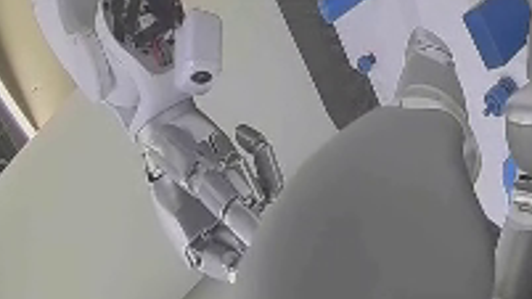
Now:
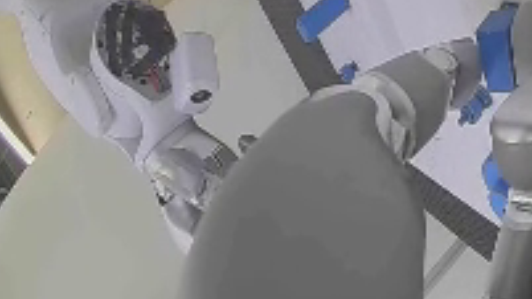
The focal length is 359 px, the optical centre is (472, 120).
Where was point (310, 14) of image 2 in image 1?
out of view
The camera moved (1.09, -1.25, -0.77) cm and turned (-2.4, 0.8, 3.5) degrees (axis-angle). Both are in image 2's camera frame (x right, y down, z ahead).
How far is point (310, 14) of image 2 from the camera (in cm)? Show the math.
Match in image 1: out of view, so can't triangulate
Depth ≈ 20.9 cm
